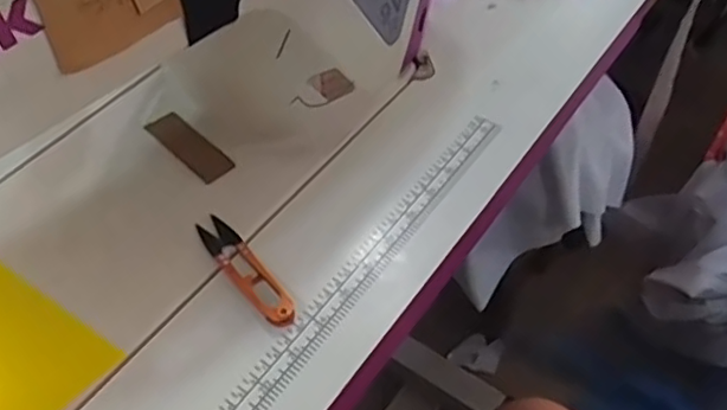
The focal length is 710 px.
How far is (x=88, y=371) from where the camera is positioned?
0.415 m

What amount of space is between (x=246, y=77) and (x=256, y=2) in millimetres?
62

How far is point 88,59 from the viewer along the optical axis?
0.337 metres

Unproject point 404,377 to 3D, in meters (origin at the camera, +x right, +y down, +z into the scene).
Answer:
(0.066, 0.279, 1.153)

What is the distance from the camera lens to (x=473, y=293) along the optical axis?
1.033 meters

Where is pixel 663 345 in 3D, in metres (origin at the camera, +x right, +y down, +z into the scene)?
(0.473, 0.221, 1.122)

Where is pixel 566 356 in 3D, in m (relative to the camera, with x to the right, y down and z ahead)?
(0.334, 0.248, 1.171)

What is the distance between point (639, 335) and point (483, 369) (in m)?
0.255

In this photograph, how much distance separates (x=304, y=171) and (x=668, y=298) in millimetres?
687

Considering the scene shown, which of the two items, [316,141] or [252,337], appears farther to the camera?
[316,141]

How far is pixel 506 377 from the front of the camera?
1225 mm

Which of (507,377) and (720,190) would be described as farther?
(507,377)

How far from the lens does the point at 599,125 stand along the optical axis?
0.965 meters

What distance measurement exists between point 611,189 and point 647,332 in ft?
0.930

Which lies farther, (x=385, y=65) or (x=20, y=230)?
(x=385, y=65)

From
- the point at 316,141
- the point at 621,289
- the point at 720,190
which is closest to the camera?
the point at 316,141

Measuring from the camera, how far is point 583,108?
98.2 centimetres

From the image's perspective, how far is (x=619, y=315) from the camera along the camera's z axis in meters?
1.157

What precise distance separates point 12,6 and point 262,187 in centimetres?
23.2

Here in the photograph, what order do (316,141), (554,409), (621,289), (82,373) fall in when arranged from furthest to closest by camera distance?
(621,289)
(554,409)
(316,141)
(82,373)

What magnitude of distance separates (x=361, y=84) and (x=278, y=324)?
198 millimetres

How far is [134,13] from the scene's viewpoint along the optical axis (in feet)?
1.134

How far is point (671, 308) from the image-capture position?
100.8 centimetres
